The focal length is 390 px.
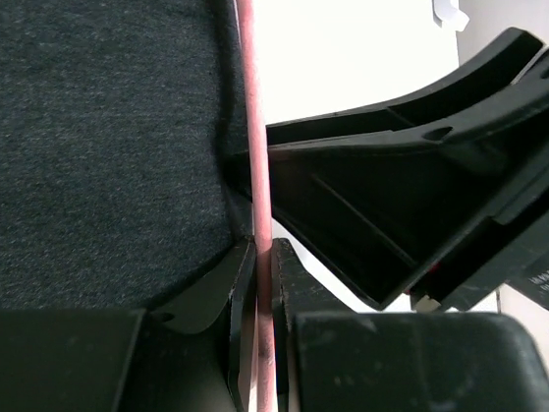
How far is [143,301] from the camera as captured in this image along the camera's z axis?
11.3cm

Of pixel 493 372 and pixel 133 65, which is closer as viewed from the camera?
pixel 493 372

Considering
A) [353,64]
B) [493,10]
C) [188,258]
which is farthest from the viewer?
[493,10]

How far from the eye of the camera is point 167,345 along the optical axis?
43mm

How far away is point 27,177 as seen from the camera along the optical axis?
9.1cm

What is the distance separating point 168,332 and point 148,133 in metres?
0.085

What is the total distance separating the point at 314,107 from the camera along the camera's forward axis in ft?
0.812

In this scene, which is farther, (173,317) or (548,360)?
(548,360)

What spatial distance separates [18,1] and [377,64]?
0.915 ft

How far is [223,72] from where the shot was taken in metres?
0.140

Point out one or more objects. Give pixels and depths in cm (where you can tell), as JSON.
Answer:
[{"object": "trousers", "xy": [90, 127], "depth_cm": 10.1}, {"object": "pink hanger bar", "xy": [258, 156]}]

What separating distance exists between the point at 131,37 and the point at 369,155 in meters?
0.081

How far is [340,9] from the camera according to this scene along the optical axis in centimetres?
27.6

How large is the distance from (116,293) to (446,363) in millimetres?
96

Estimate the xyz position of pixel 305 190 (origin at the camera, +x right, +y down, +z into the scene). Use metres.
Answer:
(0.012, -0.006, 0.141)

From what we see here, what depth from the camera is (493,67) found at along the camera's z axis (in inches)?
5.61

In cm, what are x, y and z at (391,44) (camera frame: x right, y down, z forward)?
(10.5, -14.4, 33.9)

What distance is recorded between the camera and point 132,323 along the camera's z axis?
0.034 meters
